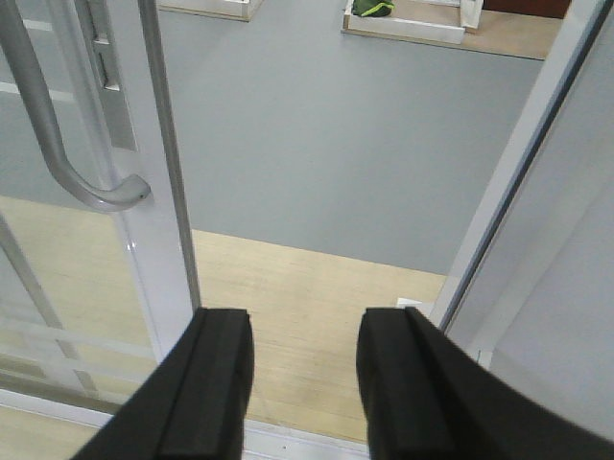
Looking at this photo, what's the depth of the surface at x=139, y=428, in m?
0.074 meters
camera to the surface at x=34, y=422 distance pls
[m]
1.012 meters
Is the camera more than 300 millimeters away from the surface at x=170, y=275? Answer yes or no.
yes
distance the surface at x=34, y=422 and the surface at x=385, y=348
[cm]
116.8 centimeters
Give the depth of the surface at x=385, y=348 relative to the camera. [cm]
9.7 centimeters
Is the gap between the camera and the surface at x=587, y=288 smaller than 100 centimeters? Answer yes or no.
yes
